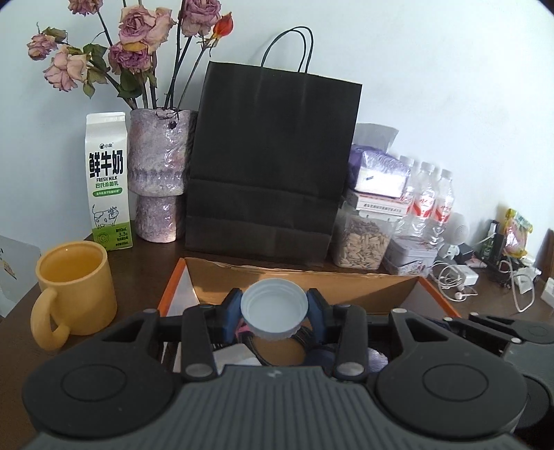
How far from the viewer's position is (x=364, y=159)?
0.373m

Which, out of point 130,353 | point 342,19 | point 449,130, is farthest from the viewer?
point 449,130

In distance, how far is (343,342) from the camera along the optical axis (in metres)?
0.075

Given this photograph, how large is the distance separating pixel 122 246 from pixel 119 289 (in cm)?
11.6

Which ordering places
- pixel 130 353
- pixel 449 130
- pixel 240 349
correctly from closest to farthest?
pixel 130 353 < pixel 240 349 < pixel 449 130

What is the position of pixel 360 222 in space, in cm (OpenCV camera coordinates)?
(14.9, -1.4, 43.6)

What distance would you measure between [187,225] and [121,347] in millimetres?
385

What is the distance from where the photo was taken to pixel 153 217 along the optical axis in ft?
1.398

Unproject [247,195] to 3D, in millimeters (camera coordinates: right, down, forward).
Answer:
(-45, -58, 419)

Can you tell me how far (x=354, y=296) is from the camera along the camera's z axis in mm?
330

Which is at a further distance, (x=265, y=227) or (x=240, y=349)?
(x=265, y=227)

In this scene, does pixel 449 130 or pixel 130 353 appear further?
pixel 449 130

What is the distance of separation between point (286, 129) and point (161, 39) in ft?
0.780

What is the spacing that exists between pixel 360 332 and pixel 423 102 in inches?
22.86

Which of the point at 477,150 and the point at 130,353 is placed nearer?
the point at 130,353

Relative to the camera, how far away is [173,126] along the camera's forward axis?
1.166ft

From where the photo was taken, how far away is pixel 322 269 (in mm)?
455

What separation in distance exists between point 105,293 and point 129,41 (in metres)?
0.312

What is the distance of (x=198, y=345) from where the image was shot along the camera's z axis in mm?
72

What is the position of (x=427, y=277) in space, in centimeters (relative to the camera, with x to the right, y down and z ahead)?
(32.3, 9.9, 47.5)

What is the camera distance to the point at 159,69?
40.0cm

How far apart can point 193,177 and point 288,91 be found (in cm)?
20.6

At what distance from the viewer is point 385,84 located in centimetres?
44.3
